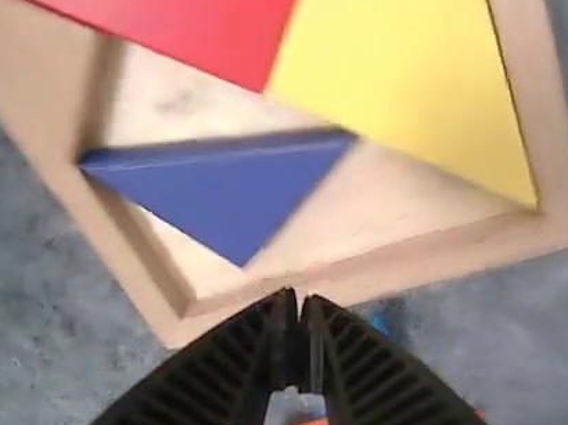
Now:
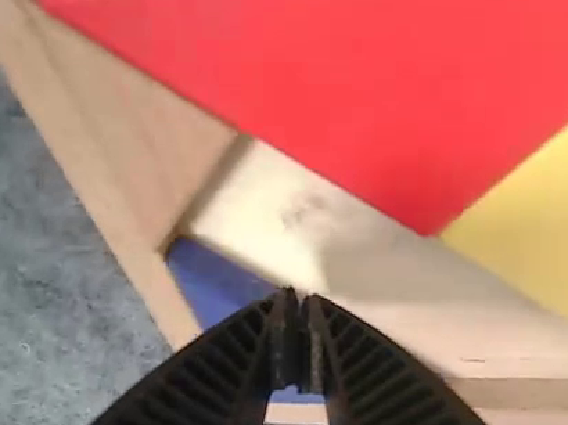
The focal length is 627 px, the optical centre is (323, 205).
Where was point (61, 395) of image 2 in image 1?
[57, 409]
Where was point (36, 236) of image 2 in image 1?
out of view
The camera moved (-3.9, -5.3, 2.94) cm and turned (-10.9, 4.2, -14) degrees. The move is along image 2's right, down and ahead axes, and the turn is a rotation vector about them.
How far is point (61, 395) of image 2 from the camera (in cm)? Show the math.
Match in image 1: (57, 409)
Lens distortion: small
Without the rotation = (57, 409) rotated by (10.9, -4.2, 14) degrees = (-17, 214)
Disparity in y = 214 - 395 = -181 px
Pixels from centre = 214 - 205 = 9 px
Depth = (focal length * move down - pixels from centre * move ahead) / disparity = (627 * (-5.3) - 9 * 2.94) / (-181) = (-3323.1 - 26.46) / (-181) = -3349.56 / (-181) = 18.5 cm
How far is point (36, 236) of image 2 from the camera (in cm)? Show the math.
Match in image 1: out of view, so can't triangulate
Estimated depth: about 14.2 cm
